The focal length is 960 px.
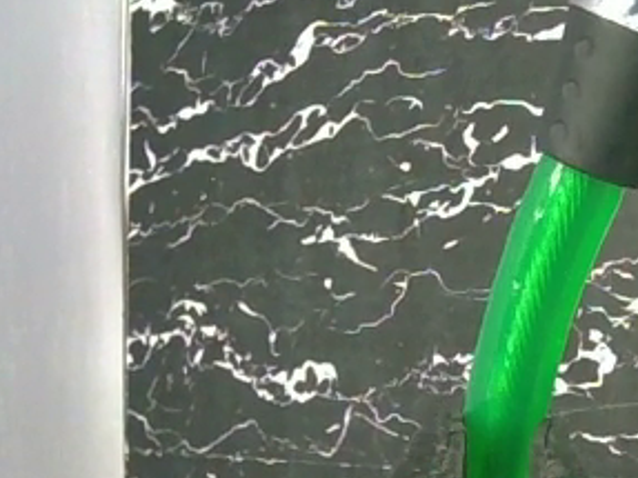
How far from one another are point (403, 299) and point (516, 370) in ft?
1.473

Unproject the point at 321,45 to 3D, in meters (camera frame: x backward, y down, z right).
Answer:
(-0.645, -0.124, 0.005)

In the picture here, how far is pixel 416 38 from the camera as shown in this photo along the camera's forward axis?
594 millimetres

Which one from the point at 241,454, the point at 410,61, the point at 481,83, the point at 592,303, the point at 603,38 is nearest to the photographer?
the point at 603,38

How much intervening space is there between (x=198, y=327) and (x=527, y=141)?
28.2 centimetres

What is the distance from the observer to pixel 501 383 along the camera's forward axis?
132mm

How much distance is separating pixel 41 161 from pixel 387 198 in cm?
28.1

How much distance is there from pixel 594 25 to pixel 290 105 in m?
0.552

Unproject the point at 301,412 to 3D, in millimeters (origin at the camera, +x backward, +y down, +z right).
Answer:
(-623, 111, -9)

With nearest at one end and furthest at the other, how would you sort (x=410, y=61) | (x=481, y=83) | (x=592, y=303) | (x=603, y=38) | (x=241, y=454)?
1. (x=603, y=38)
2. (x=592, y=303)
3. (x=481, y=83)
4. (x=410, y=61)
5. (x=241, y=454)

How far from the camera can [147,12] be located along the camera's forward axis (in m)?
0.768

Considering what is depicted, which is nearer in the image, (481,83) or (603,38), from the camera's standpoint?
(603,38)

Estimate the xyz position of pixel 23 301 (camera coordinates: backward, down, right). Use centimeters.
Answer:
(-71.9, 4.5, -20.0)

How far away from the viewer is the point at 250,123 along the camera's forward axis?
68.3cm

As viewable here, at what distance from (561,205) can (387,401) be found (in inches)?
18.36

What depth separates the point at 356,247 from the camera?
60.7 cm

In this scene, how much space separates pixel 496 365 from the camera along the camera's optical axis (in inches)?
5.22

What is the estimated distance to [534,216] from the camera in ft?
0.413

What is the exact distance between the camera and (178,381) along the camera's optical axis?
0.702 meters

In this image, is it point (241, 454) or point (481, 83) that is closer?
point (481, 83)

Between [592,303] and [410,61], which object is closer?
[592,303]

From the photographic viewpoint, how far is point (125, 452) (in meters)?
0.734

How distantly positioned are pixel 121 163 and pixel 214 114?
0.102 metres
